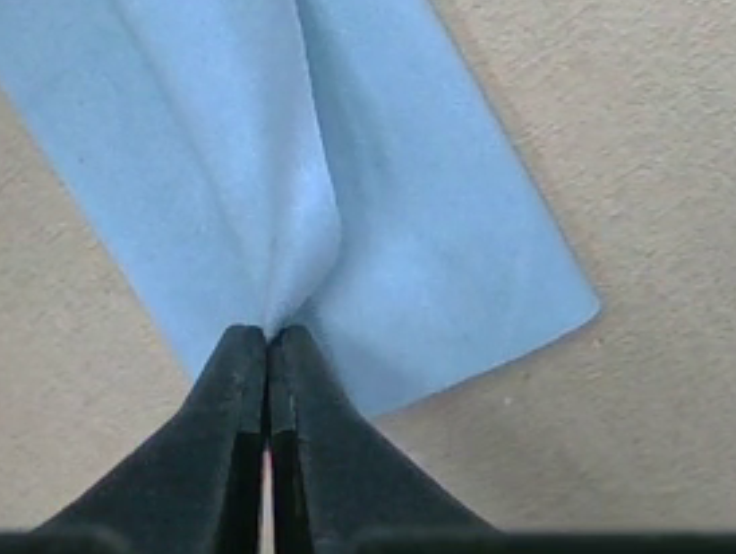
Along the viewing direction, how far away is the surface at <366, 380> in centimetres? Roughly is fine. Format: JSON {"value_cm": 16}
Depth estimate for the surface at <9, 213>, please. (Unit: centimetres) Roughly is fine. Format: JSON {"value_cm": 16}
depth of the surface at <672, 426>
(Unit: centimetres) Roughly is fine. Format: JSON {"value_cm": 16}
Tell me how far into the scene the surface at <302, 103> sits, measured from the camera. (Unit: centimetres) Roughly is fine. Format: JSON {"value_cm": 15}
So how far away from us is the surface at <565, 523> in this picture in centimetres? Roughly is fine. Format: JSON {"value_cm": 17}
